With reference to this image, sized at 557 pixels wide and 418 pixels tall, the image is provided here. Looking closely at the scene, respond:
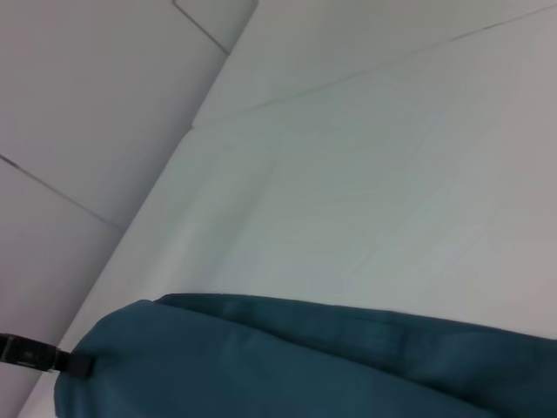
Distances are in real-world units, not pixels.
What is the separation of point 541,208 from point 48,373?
746 mm

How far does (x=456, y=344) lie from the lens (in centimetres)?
30.2

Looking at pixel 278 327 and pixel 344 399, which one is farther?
pixel 278 327

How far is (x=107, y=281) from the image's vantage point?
0.825 m

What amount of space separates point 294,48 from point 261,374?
53.1cm

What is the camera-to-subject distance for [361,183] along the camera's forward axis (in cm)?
46.8

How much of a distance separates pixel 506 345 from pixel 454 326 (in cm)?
3.6

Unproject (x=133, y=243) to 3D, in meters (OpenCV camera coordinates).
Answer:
(-0.236, 0.051, 0.831)

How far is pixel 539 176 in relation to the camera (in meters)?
0.333

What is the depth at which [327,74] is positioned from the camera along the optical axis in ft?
2.118

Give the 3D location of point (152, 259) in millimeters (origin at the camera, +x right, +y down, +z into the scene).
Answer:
(-183, 69, 740)

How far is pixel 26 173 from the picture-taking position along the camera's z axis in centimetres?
84.8

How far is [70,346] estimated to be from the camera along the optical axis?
31.32 inches

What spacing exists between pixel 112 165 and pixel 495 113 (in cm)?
69.5

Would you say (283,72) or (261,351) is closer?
(261,351)

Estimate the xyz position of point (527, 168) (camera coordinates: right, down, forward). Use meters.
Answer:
(0.157, -0.027, 0.343)

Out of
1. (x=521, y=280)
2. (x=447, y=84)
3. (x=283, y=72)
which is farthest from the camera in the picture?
(x=283, y=72)

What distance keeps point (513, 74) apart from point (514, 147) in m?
0.075

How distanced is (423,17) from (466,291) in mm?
337

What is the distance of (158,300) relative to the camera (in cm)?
63.3

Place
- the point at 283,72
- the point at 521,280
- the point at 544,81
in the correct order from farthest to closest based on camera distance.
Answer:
the point at 283,72, the point at 544,81, the point at 521,280

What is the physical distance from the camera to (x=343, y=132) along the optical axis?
54.0 cm

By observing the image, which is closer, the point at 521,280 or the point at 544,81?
the point at 521,280
